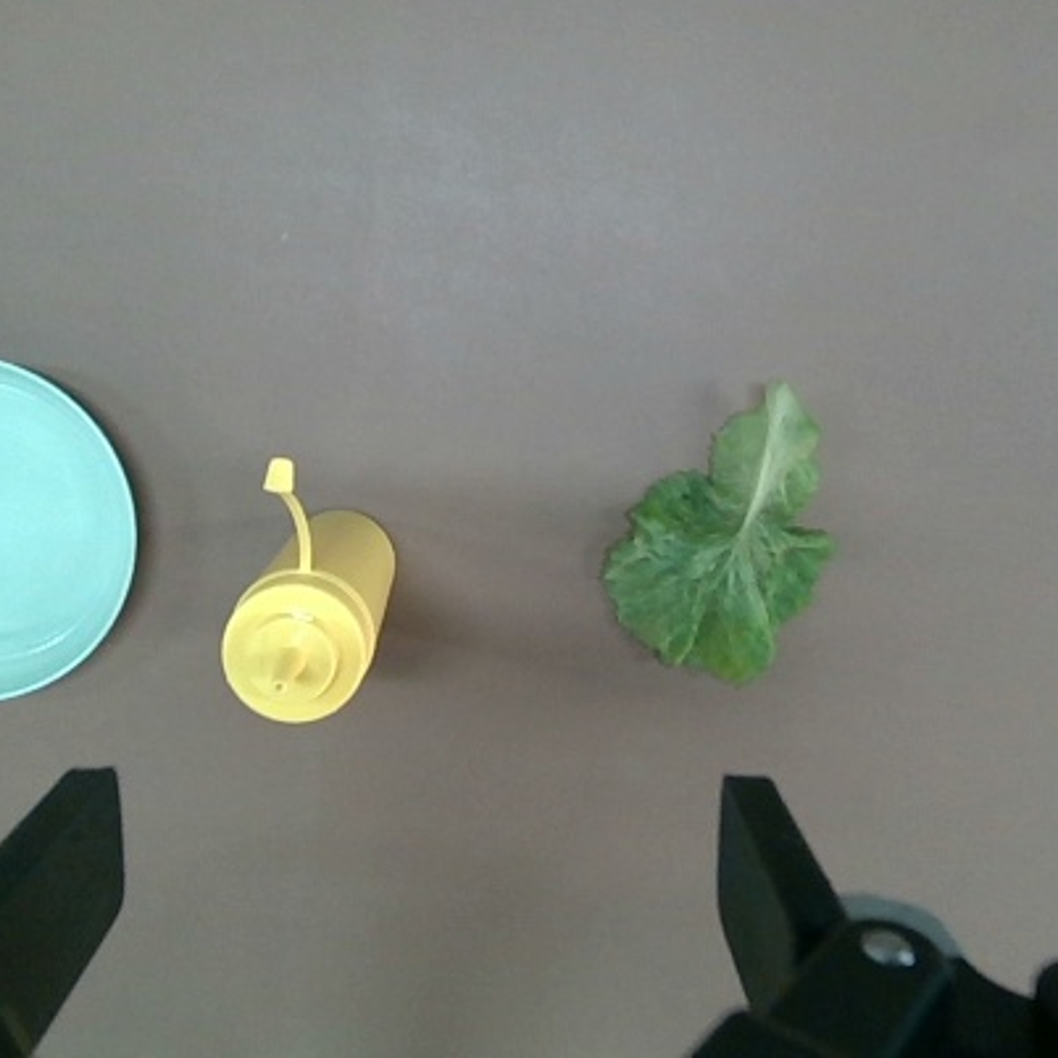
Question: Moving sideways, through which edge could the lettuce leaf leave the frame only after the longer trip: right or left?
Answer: left

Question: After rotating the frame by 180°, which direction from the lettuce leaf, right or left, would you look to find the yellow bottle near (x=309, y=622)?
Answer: right

